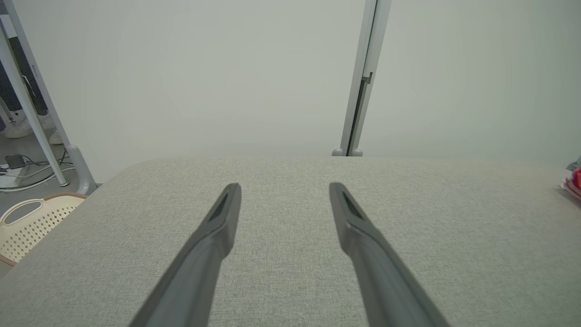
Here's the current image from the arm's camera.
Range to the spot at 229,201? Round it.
Depth: 9 cm.
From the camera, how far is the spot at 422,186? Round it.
That's 38 cm.
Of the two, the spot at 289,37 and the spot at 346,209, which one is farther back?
Looks like the spot at 289,37.
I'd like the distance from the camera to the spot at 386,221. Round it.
30 cm, roughly.
